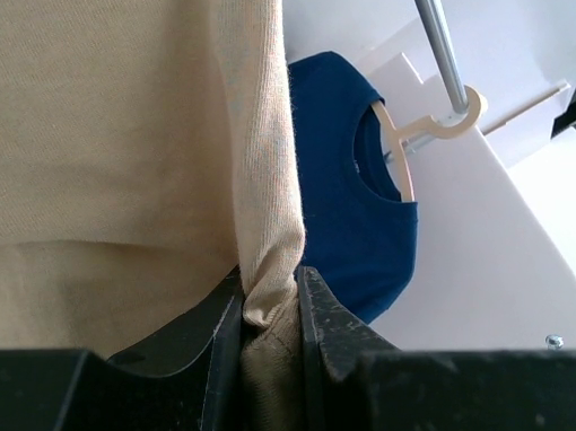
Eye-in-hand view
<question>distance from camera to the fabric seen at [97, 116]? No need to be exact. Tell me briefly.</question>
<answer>Looks like 6 inches.</answer>
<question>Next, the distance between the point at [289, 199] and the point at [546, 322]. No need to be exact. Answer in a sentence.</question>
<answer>The distance is about 28 inches.</answer>
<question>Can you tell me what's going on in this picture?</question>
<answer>A black gripper is pinching a piece of tan fabric, while a dark blue top hangs from a metal rod behind it against white surfaces.</answer>
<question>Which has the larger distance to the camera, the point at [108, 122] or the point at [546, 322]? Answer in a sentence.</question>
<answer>I think the point at [546, 322].</answer>
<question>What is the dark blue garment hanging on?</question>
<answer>The dark blue garment is on a light-colored hanger hooked over a metal rod.</answer>
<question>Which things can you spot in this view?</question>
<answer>There is tan fabric, a dark blue top, a light-colored hanger, a metal rod, black gripper fingers and white panels.</answer>
